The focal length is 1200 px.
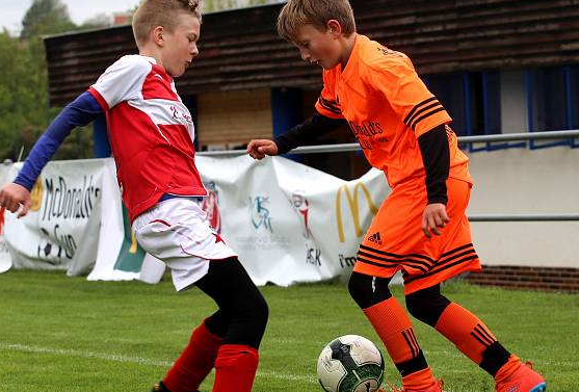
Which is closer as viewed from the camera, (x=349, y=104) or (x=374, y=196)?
(x=349, y=104)

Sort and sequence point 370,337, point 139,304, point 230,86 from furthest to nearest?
point 230,86, point 139,304, point 370,337

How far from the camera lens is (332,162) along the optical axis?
16443 millimetres

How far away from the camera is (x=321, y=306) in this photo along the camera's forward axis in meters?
11.5

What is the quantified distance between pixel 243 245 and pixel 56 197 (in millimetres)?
3795

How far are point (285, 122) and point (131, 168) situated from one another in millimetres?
19432

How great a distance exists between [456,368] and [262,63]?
16371 mm

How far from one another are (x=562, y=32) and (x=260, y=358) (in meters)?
11.7

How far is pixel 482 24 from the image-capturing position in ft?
63.5

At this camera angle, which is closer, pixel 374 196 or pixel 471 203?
pixel 374 196

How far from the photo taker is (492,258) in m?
19.2

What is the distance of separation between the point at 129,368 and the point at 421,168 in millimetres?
3015

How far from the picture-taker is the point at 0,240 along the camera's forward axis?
17.7 metres

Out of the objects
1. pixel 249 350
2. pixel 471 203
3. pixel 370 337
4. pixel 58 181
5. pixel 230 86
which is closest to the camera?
pixel 249 350

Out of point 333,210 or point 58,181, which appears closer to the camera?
point 333,210

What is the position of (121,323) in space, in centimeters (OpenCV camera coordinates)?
(-148, 112, 1057)

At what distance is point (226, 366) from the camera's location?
16.4 ft

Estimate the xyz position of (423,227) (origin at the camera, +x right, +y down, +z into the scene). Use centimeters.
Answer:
(57, 13, 514)

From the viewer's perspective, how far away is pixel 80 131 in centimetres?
7883

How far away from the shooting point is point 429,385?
18.2 feet

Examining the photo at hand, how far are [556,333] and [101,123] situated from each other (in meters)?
20.4

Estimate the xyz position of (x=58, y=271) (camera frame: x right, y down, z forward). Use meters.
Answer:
(-3.22, 1.06, 16.80)

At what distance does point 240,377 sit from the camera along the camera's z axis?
4.99 m
